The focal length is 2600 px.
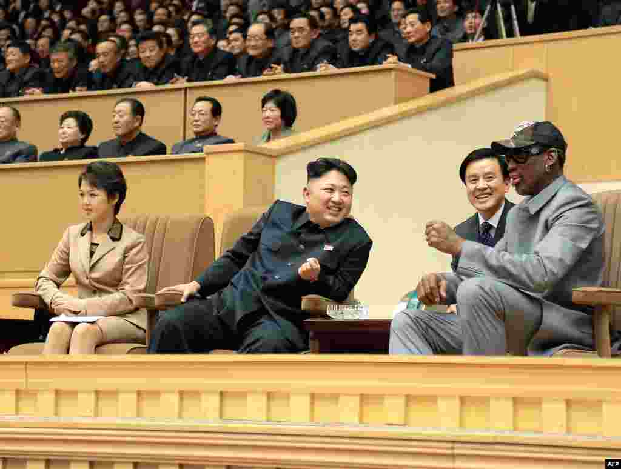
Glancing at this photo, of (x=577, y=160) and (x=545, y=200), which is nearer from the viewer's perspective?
(x=545, y=200)

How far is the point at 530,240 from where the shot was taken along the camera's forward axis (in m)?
6.55

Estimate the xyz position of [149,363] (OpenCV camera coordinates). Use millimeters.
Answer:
(-344, 277, 5562)

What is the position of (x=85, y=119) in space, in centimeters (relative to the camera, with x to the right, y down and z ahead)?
(-121, -62, 1397)

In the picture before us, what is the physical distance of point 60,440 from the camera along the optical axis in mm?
5664

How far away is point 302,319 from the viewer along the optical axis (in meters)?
7.81

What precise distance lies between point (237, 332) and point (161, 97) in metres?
7.81

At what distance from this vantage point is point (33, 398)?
5.85 metres

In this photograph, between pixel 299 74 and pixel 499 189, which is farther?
pixel 299 74

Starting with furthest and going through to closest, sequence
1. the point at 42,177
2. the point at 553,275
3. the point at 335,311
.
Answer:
the point at 42,177, the point at 335,311, the point at 553,275

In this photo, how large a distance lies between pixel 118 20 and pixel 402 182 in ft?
33.4

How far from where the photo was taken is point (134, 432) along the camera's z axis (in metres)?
5.48

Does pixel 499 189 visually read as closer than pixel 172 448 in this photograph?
No

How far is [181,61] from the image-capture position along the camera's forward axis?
57.9ft

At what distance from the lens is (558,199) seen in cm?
639

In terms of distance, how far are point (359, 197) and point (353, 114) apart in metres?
2.33

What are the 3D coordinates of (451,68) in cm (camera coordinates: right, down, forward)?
(83, -98, 1540)

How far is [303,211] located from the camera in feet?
26.8

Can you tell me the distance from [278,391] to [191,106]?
10186mm

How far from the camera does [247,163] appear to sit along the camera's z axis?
11.0 meters

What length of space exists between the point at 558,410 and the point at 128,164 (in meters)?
7.68

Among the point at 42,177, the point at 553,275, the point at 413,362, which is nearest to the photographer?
the point at 413,362

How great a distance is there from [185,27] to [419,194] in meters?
8.39
